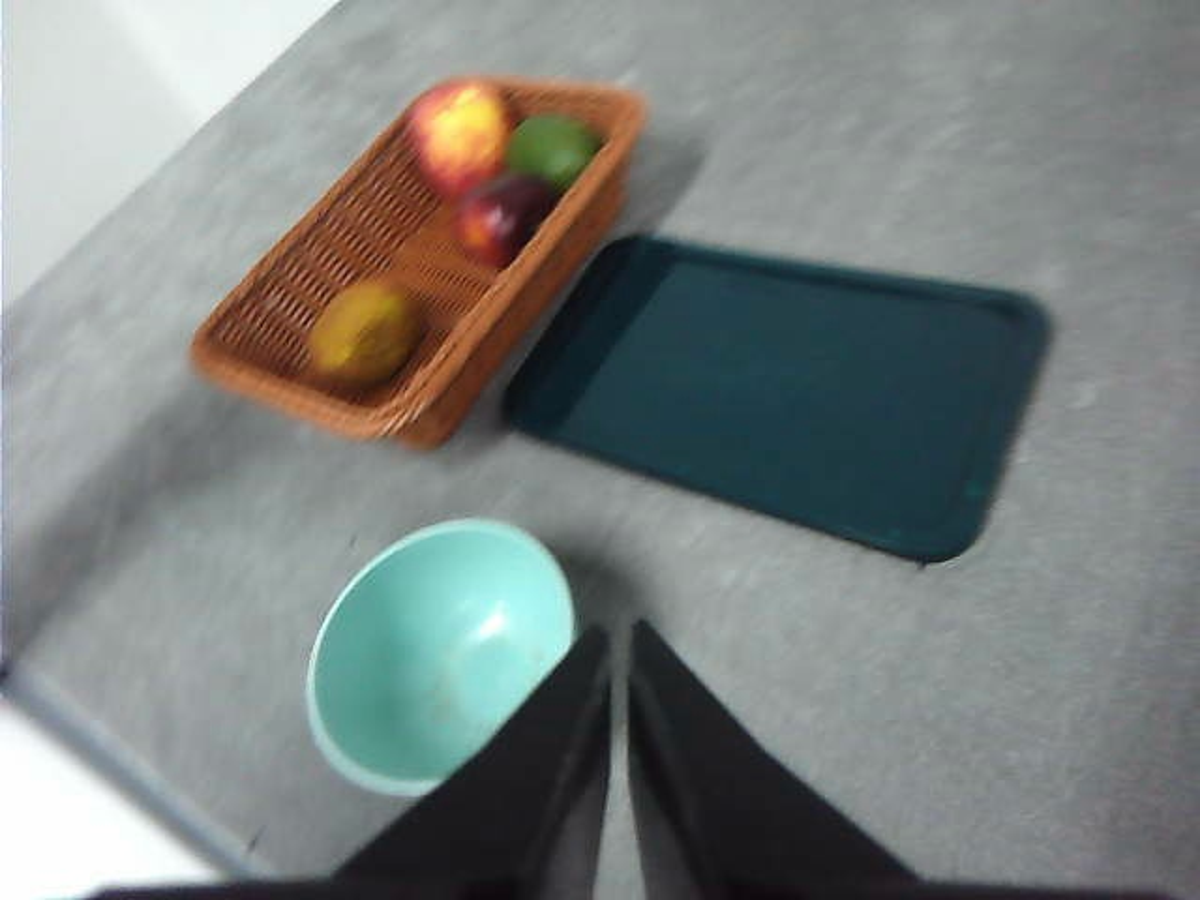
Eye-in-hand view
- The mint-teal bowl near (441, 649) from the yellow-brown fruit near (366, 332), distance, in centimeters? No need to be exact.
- ~20cm
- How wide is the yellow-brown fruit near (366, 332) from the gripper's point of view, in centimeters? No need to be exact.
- About 8cm across.
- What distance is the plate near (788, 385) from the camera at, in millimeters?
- 450mm.
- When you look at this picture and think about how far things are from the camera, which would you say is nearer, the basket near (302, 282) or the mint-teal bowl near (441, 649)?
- It looks like the mint-teal bowl is nearer.
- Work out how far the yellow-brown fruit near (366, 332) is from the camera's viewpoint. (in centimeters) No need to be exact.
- That's 50cm.
